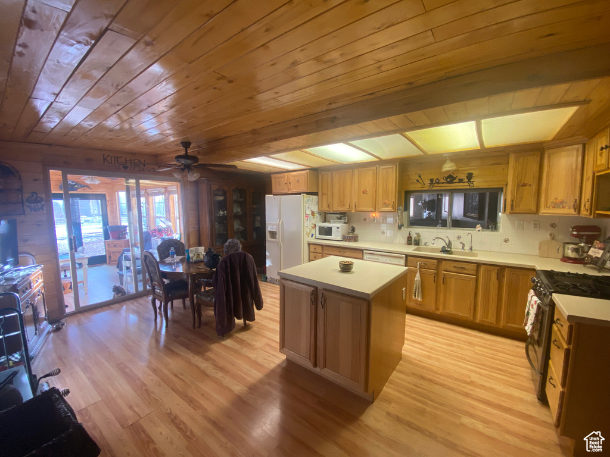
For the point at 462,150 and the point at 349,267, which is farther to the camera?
the point at 462,150

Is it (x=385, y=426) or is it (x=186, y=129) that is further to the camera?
(x=186, y=129)

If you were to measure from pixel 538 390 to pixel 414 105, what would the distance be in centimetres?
242

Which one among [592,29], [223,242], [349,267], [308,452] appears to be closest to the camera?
[592,29]

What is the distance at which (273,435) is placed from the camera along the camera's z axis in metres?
1.69

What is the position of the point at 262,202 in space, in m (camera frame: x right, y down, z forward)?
(-1.00, -0.61, 5.84)

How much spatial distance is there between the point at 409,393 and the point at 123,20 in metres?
2.96

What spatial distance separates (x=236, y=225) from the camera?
5391 mm

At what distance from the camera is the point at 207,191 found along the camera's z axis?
15.7 feet

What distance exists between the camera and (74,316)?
3521 mm

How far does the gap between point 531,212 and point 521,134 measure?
1.06 meters

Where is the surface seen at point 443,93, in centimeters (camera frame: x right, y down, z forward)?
(88, -86, 159)

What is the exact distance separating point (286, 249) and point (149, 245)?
241 cm

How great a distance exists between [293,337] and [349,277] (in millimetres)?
801

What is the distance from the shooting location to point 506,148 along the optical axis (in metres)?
3.00

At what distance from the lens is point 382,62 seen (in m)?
1.36

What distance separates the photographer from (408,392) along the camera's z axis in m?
2.09

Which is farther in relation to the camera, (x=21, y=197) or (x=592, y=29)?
(x=21, y=197)

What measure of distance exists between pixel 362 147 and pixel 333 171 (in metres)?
1.55

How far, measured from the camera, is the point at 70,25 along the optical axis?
1080 mm

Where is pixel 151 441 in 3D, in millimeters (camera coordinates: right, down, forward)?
(-1026, 1418, 1659)

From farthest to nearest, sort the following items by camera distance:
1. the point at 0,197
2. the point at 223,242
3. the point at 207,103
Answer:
the point at 223,242 → the point at 0,197 → the point at 207,103

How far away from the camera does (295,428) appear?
5.74ft
